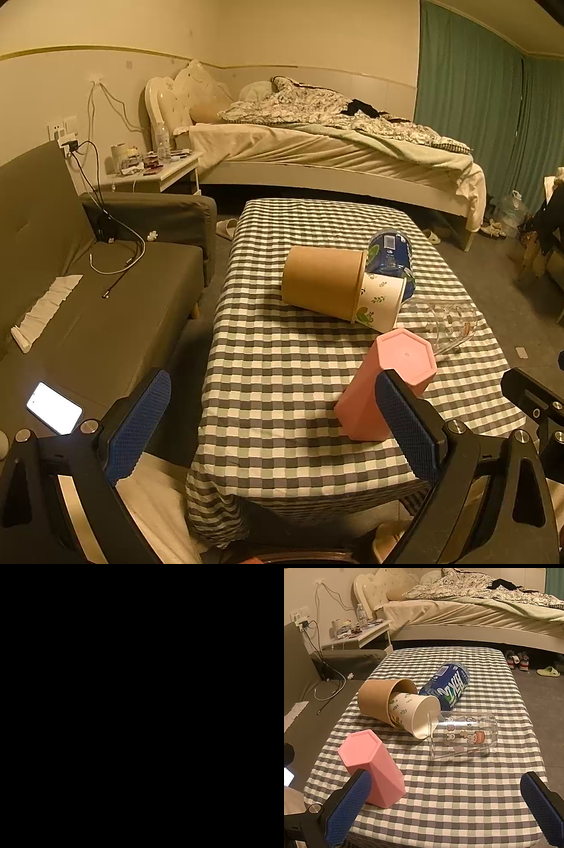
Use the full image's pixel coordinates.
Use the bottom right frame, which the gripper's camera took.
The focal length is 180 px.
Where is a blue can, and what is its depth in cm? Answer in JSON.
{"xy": [447, 687], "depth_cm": 30.5}
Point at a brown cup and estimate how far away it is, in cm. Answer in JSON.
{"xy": [380, 699], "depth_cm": 27.5}
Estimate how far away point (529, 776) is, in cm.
9.5
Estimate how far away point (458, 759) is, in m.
0.270
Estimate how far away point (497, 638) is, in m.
1.323
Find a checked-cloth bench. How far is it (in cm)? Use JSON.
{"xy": [447, 800], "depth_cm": 22.1}
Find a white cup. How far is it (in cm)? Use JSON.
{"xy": [415, 715], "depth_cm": 26.1}
